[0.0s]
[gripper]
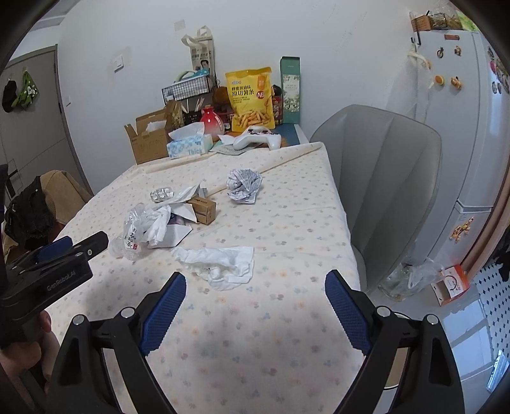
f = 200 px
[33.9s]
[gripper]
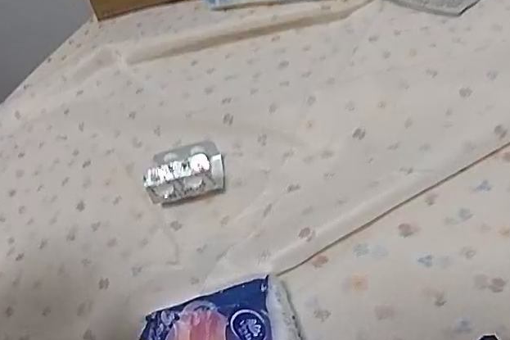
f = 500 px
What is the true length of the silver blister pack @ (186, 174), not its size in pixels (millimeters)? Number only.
50

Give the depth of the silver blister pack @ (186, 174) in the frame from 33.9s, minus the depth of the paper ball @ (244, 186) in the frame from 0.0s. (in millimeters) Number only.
-73

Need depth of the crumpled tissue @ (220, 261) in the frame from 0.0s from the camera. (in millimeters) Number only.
215

